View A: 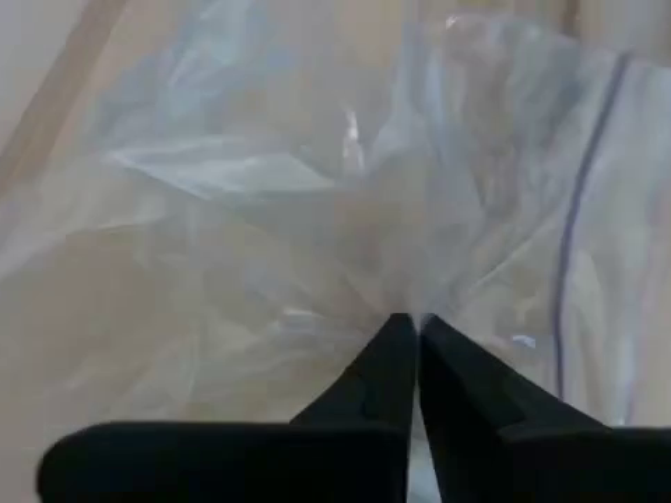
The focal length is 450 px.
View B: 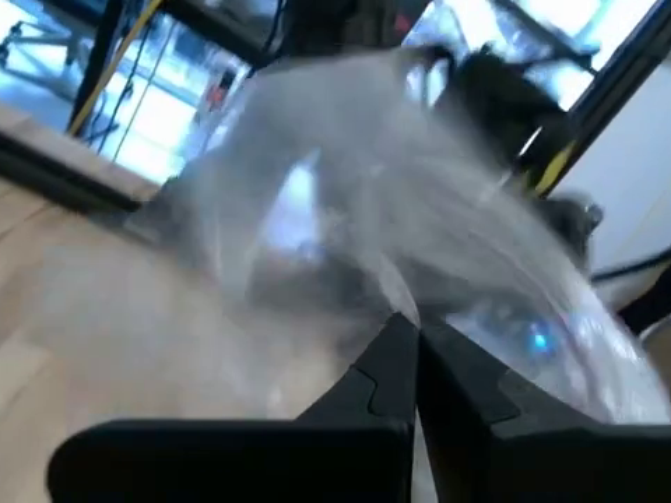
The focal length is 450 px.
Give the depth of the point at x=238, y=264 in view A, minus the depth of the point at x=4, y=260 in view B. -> -38.6 cm
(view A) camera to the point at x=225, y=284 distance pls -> 11.6 cm
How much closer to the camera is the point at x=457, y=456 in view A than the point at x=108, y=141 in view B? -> 226.3 cm
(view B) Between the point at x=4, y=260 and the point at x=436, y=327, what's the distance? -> 55.7 cm
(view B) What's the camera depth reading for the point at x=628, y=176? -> 275.5 cm
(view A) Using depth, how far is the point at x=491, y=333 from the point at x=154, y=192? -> 9.5 cm
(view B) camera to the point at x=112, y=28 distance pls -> 192.8 cm
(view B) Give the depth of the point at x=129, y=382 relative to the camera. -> 46.5 cm
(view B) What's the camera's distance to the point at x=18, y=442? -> 37.3 cm
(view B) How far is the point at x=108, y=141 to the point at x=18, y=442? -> 225.5 cm
